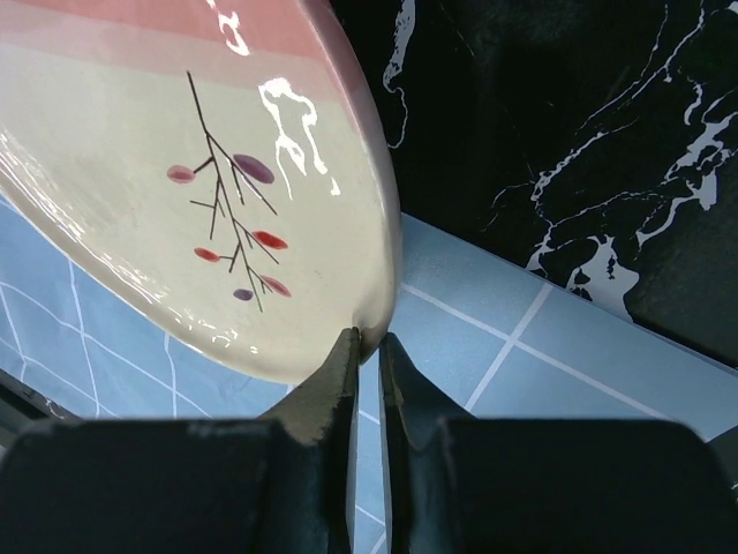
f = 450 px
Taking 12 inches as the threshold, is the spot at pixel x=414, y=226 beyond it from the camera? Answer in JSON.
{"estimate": false}
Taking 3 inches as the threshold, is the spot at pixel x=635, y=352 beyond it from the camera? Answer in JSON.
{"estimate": true}
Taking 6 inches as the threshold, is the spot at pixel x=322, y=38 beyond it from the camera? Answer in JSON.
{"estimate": false}
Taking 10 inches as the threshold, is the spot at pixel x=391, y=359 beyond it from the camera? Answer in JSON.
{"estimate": false}
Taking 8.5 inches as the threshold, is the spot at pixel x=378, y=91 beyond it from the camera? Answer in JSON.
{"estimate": false}
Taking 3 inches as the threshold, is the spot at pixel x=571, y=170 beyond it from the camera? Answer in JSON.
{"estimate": true}
